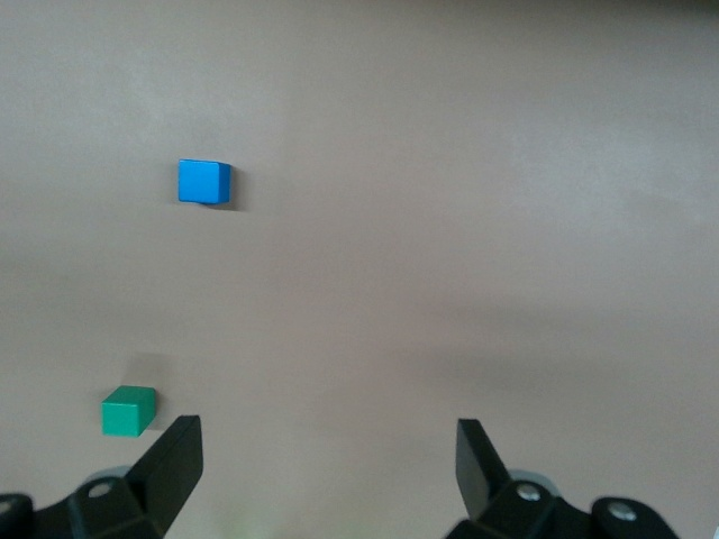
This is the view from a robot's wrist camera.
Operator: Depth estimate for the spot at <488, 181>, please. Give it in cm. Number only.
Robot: 56.7
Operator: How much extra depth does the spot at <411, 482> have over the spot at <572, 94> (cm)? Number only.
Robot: 9.6
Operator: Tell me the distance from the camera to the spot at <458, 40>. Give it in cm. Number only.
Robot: 53.5
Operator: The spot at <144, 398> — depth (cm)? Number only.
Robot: 58.1
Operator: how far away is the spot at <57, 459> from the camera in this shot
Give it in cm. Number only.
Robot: 62.6
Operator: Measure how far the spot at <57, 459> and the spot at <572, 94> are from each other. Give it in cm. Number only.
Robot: 87.1
